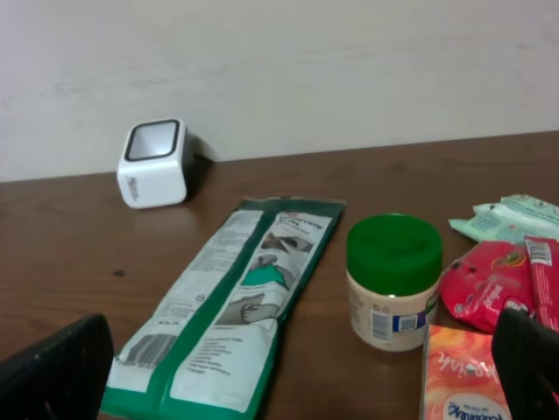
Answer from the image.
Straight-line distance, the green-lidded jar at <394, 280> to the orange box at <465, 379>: 7 cm.
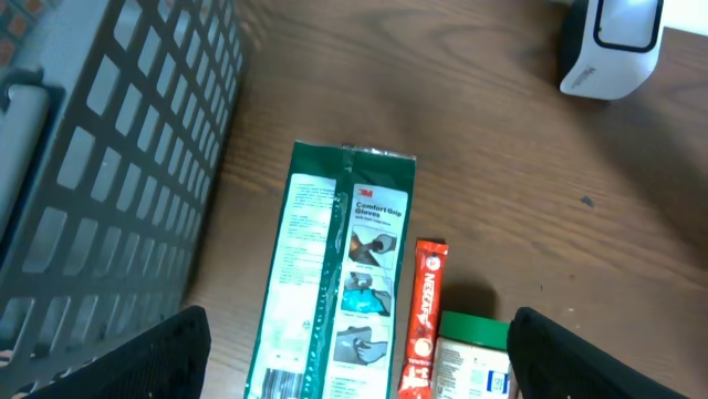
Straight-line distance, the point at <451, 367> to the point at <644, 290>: 25 cm.
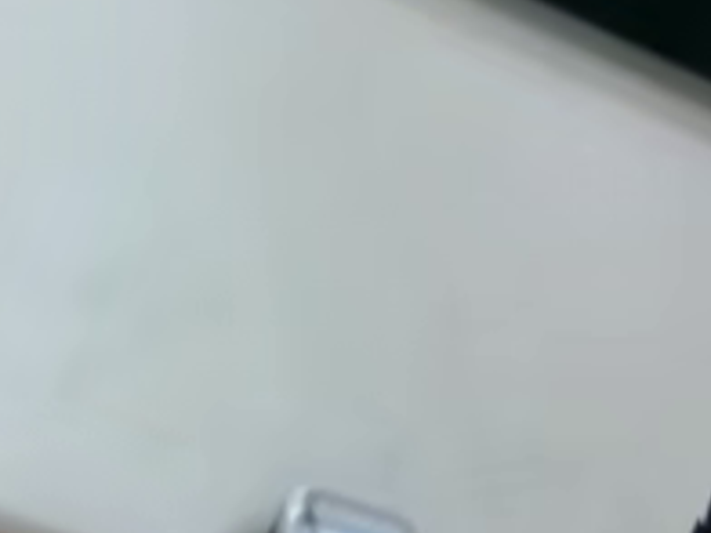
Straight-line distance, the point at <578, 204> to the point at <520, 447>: 15 cm.
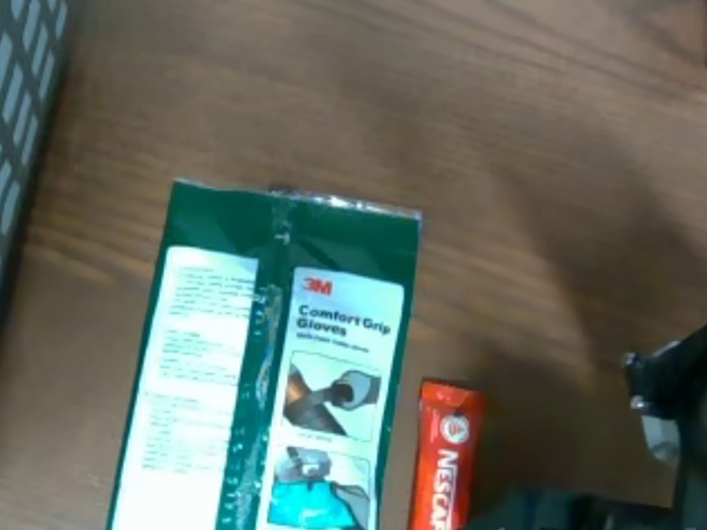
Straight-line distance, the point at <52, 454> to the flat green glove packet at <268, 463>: 11 cm.
